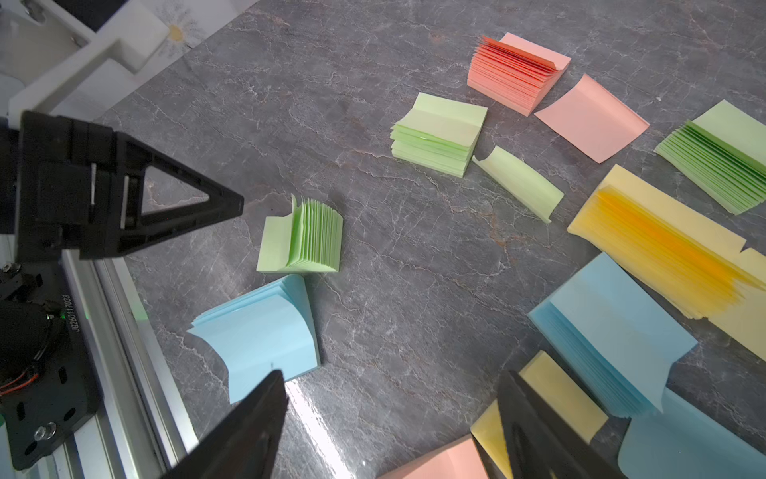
Operator: Is the loose green page at pixel (518, 182) higher or lower than the gripper's aim point in the wrist camera, and by what distance?
Robot: up by 1.2 centimeters
Operator: Camera view: the loose green page at pixel (518, 182) left or right of the gripper?
Robot: right
